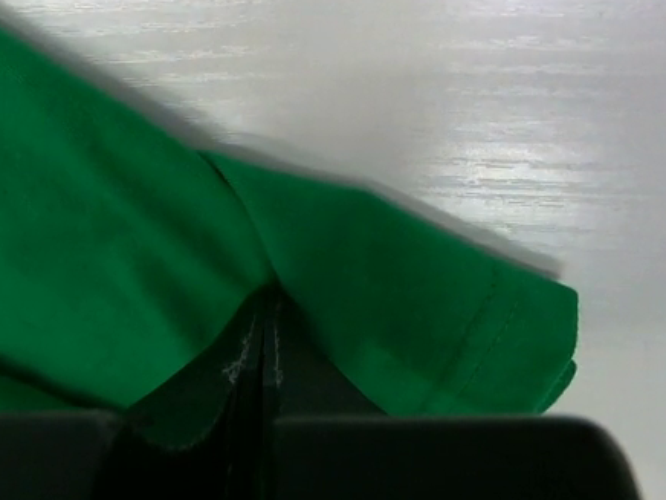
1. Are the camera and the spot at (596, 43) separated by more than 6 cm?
yep
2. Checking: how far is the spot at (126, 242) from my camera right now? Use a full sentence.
Judging by eye, the spot at (126, 242) is 13.9 cm from the camera.
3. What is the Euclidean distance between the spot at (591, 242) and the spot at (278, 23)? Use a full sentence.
A straight line from the spot at (591, 242) to the spot at (278, 23) would be 8.2 cm long.
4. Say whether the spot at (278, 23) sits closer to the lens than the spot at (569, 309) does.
yep
